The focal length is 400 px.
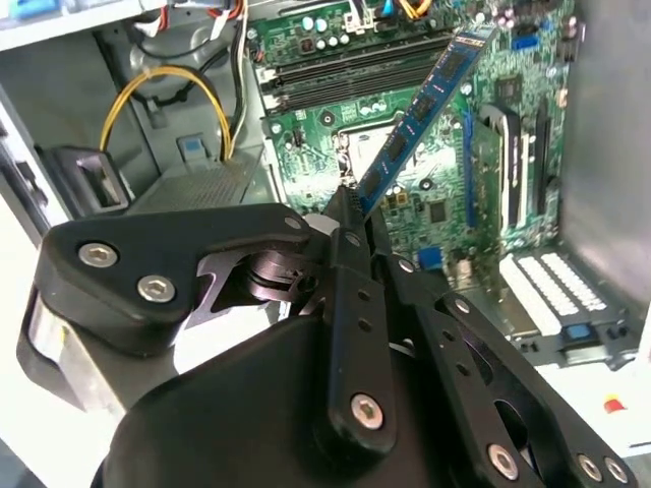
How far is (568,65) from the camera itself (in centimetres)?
31.1

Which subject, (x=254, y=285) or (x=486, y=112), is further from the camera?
(x=486, y=112)

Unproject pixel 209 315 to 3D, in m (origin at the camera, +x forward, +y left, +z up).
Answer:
(0.101, 0.029, -0.019)

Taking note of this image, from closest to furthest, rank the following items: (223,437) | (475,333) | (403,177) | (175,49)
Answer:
(223,437)
(475,333)
(175,49)
(403,177)

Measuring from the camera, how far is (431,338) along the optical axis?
0.303 feet

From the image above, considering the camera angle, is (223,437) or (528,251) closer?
(223,437)

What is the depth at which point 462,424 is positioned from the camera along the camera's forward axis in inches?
2.79

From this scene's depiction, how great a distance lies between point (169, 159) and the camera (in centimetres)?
35.7

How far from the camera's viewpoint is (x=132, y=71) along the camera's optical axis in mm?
319

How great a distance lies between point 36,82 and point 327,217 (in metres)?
0.19

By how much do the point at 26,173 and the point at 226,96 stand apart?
0.17 m

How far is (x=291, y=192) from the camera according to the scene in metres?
0.36

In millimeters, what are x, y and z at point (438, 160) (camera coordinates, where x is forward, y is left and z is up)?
(349, -99, 70)

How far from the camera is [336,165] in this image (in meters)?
0.35

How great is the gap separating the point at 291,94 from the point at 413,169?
0.12m

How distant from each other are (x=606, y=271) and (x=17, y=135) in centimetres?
40.5

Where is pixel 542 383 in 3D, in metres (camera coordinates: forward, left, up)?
(0.100, -0.055, -0.036)

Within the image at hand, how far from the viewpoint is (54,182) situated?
201 mm

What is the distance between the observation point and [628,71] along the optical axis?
257 mm

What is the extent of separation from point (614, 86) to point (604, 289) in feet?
0.52

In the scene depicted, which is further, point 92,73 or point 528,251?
point 528,251

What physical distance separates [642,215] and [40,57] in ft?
1.28

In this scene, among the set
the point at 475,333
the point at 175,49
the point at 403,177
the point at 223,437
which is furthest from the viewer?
the point at 403,177
